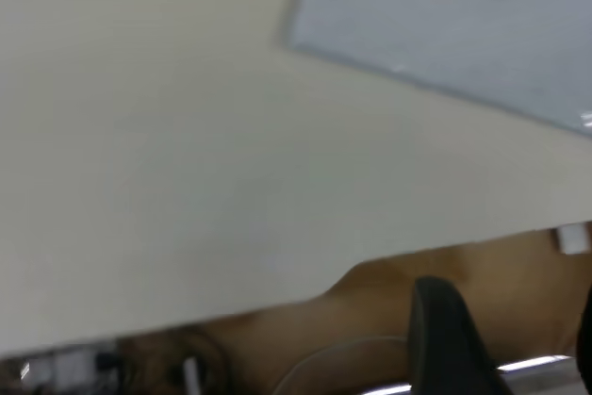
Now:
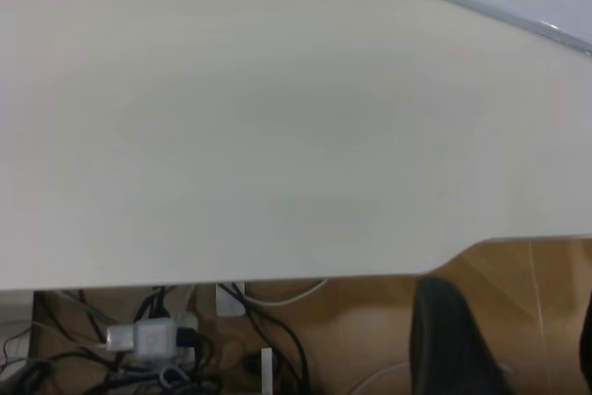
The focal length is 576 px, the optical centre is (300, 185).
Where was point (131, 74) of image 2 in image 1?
[10, 144]
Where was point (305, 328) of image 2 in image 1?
[225, 331]
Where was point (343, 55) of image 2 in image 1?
[219, 105]
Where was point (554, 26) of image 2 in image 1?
[403, 63]
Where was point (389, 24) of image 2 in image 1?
[259, 73]
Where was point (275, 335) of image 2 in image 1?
[195, 343]
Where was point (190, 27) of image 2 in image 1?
[66, 92]
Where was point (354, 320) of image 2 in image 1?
[272, 316]
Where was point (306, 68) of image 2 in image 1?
[186, 121]
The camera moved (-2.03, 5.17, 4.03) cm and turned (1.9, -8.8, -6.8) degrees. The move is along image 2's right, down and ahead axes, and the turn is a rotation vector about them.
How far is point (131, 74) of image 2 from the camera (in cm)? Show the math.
In image 1: (10, 144)
Lens distortion: small
Corrected for the turn = (10, 144) rotated by (-1.9, 8.8, 6.8) degrees = (119, 138)
Parallax in y = 138 - 74 = 64 px
Pixels from centre = 138 - 185 = -47 px
Depth = (focal length * move down - pixels from centre * move ahead) / parallax = (576 * 5.17 - (-47) * 4.03) / 64 = (2977.92 - (-189.41)) / 64 = 3167.33 / 64 = 49.5 cm
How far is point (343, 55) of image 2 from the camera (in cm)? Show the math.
In image 1: (219, 105)
Lens distortion: small
Corrected for the turn = (219, 105) rotated by (-1.9, 8.8, 6.8) degrees = (317, 121)
Parallax in y = 121 - 55 = 66 px
Pixels from centre = 121 - 185 = -64 px
Depth = (focal length * move down - pixels from centre * move ahead) / parallax = (576 * 5.17 - (-64) * 4.03) / 66 = (2977.92 - (-257.92)) / 66 = 3235.84 / 66 = 49.0 cm
